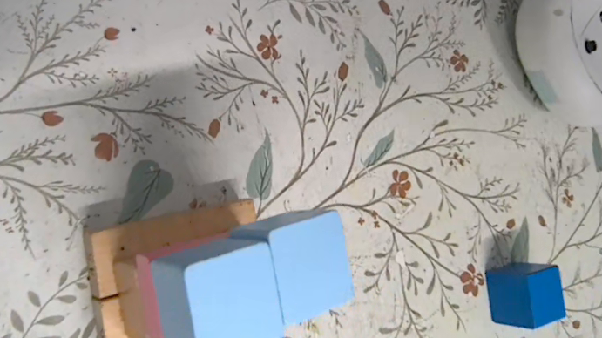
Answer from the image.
- Before I do anything, I need to know how wide the dark-blue cube at (526, 291) is. Use centimeters. Format: JSON
- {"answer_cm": 4.2}
- What's the z-distance of the dark-blue cube at (526, 291) from the camera? Use centimeters. Format: JSON
- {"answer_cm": 33.8}
